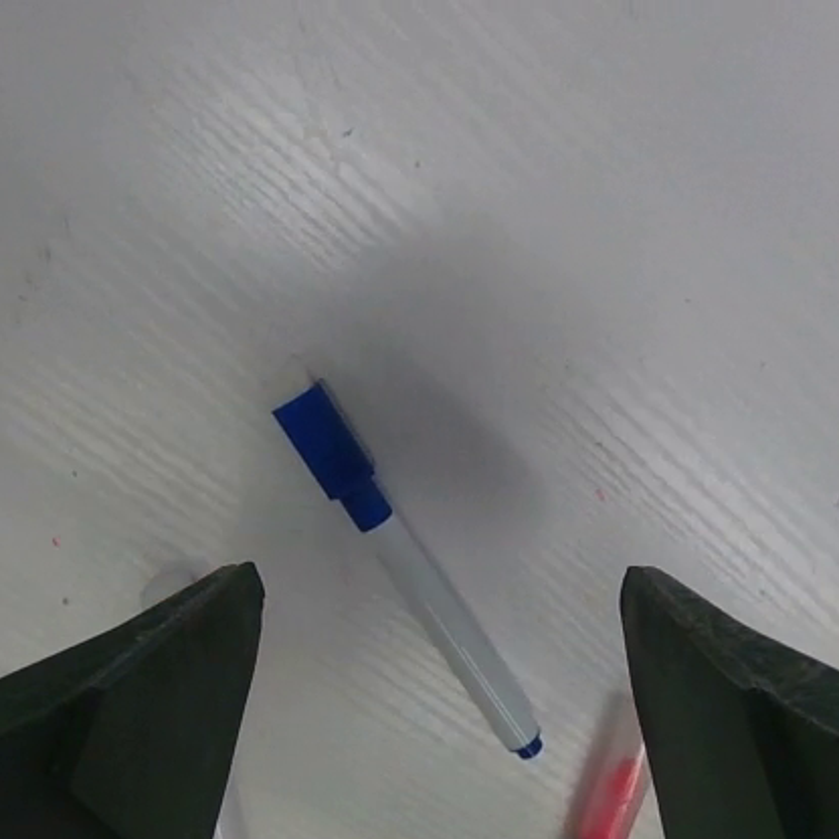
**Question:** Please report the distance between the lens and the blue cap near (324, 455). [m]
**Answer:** 0.170 m.

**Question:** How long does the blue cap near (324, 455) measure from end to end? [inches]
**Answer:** 1.3 in.

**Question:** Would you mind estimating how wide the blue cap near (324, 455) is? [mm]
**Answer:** 12 mm.

